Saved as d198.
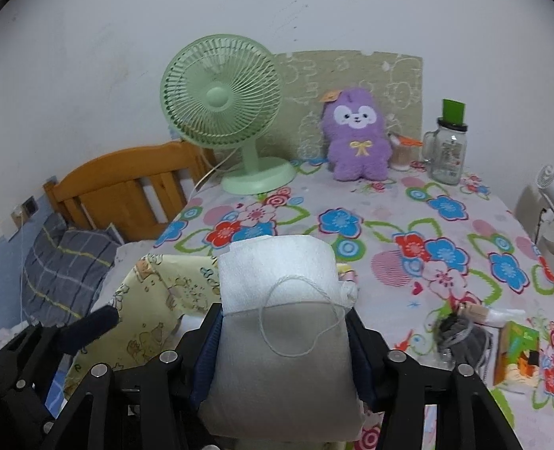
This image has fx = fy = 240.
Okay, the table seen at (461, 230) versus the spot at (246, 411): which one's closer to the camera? the spot at (246, 411)
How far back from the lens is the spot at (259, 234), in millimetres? around 384 millimeters
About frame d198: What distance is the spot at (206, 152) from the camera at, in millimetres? around 631 millimeters
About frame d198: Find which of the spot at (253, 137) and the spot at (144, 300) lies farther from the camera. the spot at (253, 137)
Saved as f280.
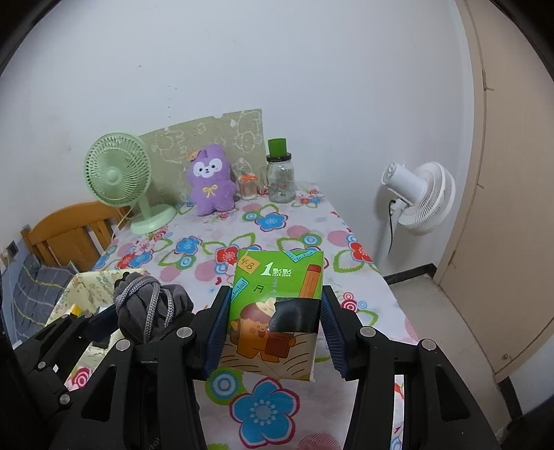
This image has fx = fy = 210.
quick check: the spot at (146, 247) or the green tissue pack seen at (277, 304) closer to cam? the green tissue pack seen at (277, 304)
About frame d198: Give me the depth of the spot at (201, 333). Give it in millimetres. around 86 millimeters
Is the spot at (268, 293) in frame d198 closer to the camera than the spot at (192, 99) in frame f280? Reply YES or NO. YES
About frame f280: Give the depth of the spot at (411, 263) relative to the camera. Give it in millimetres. around 1118 millimeters
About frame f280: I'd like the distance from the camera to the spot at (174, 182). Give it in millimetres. around 691 millimeters
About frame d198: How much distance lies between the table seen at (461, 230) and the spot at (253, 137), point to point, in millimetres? around 399 millimeters
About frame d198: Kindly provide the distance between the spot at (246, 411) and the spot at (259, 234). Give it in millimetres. around 315 millimeters
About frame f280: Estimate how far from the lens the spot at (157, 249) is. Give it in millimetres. around 493 millimeters
